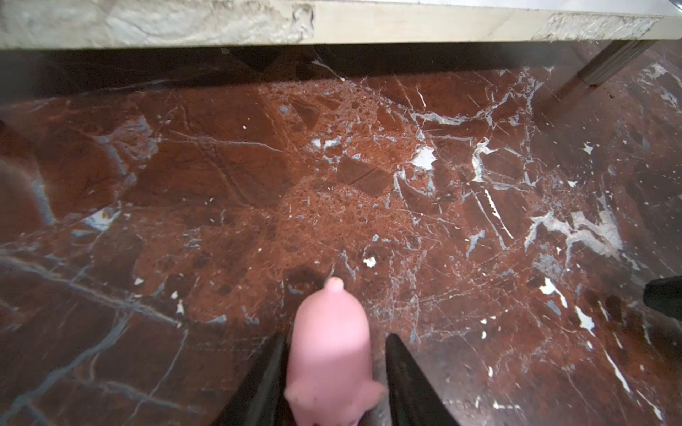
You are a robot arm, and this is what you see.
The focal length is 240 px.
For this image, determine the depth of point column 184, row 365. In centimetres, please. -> 9.1 cm
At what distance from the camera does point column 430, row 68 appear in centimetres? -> 19.7 cm
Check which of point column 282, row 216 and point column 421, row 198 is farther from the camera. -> Point column 421, row 198
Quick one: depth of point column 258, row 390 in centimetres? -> 6.7 cm
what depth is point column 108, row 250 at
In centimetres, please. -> 10.2 cm
